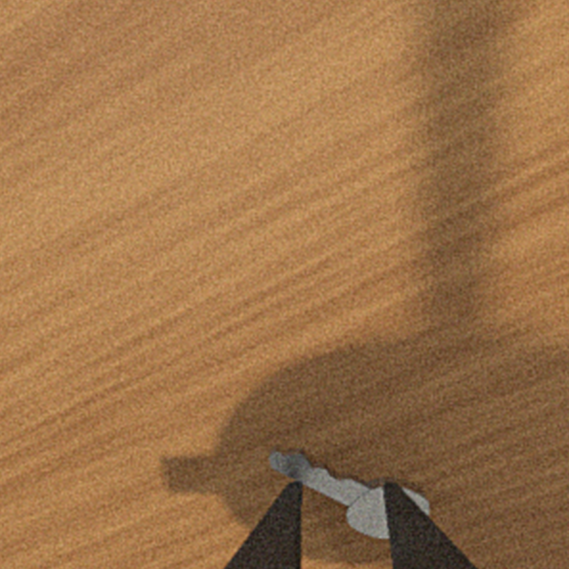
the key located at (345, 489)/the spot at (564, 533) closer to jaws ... key located at (345, 489)
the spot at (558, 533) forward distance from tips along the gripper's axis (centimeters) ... 0.6
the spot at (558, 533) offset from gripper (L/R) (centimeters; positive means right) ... +6.5
